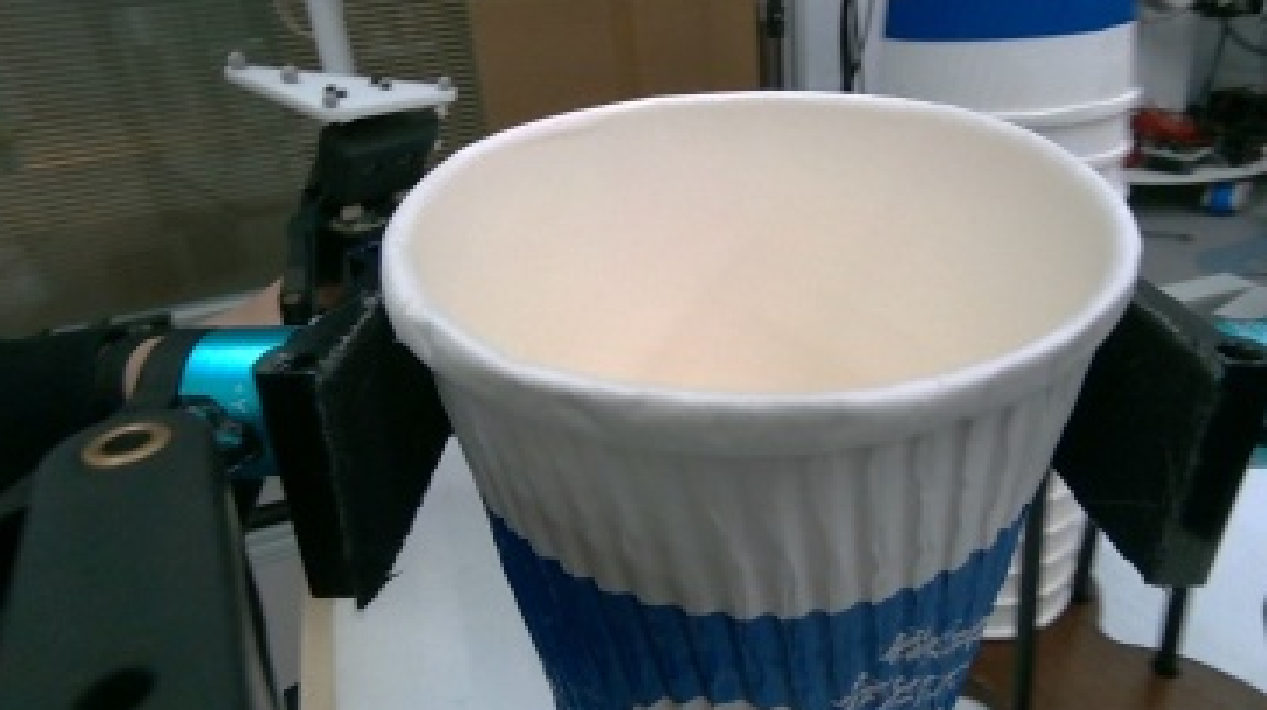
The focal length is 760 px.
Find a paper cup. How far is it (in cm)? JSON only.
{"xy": [757, 299], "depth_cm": 12.4}
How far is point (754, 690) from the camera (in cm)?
6.9
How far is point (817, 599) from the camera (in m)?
0.06
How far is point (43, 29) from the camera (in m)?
1.95
